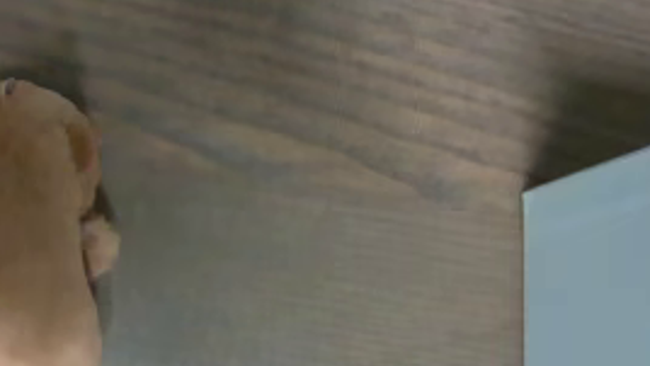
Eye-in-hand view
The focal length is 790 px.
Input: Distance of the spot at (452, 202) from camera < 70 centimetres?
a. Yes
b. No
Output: a
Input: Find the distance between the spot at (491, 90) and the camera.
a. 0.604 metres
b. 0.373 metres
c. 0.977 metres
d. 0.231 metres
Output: b
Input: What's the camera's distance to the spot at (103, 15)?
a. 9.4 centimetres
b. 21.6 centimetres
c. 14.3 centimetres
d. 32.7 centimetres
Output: d
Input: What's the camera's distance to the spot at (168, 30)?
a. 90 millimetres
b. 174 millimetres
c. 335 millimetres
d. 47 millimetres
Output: c
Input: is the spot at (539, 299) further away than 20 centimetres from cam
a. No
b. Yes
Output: b
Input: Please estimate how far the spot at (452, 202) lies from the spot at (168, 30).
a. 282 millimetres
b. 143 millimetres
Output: b
